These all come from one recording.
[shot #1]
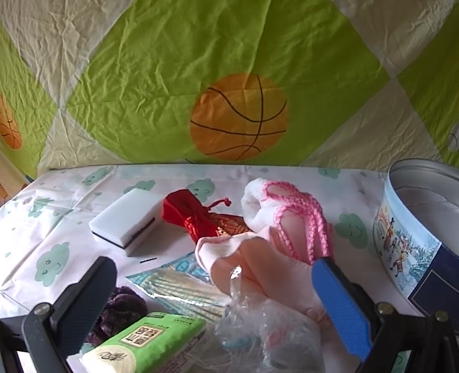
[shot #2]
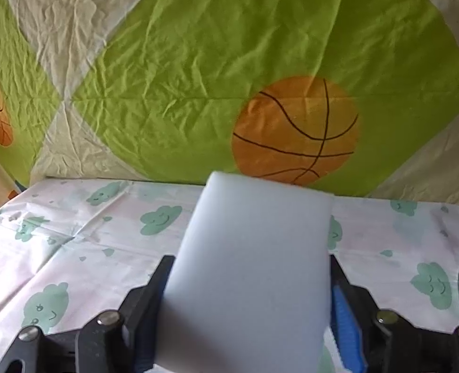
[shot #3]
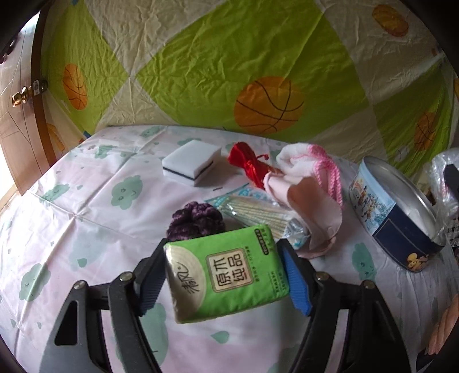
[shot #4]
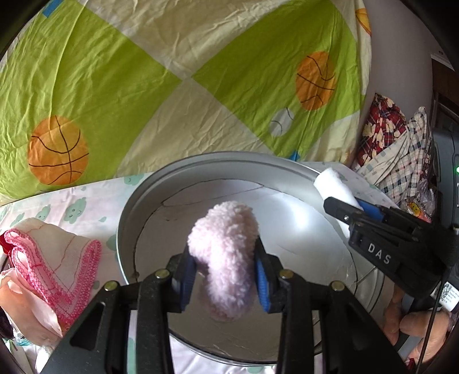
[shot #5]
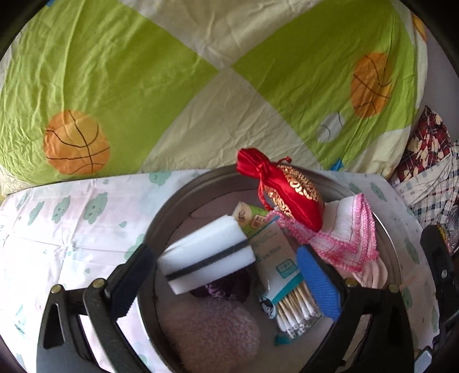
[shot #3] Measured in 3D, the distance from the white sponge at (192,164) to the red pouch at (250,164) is 7.9 cm.
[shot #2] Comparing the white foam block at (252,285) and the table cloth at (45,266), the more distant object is the table cloth.
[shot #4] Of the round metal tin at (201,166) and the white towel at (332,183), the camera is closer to the white towel.
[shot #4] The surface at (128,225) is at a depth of 14.9 cm.
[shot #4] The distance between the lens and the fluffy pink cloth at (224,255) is 9.4 cm.
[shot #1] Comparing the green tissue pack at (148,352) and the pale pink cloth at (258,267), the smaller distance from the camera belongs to the green tissue pack.
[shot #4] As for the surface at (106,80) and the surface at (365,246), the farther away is the surface at (106,80).
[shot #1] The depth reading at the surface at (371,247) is 22.2 cm.
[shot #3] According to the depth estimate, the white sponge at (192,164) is 23.8 cm from the camera.
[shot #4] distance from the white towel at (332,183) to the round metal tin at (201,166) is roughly 18.0 cm
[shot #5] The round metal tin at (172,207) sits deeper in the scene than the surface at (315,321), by 6.5 cm.
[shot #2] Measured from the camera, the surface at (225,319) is 8.6 cm away.
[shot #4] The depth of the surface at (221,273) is 8.9 cm.
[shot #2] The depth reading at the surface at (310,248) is 10.4 cm.
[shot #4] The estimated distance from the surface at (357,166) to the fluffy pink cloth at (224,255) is 69.9 cm.
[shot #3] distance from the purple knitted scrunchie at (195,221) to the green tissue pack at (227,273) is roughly 7.6 cm
